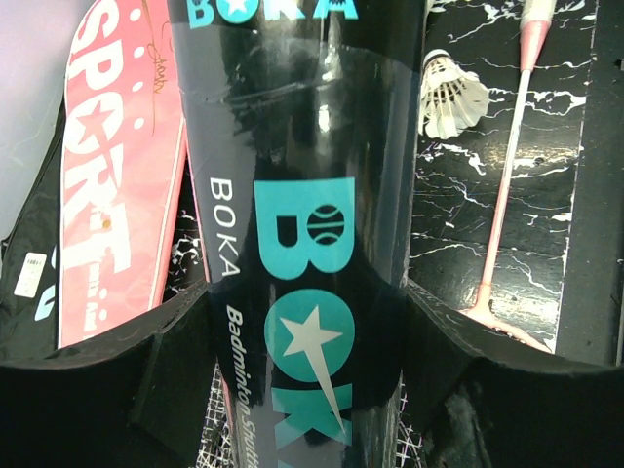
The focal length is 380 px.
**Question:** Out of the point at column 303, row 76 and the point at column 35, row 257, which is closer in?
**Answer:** The point at column 303, row 76

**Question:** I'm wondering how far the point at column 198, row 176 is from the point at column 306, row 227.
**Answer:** Around 1.2 inches

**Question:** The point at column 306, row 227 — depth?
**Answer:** Around 3.5 inches

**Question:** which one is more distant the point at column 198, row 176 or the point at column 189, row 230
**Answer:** The point at column 189, row 230

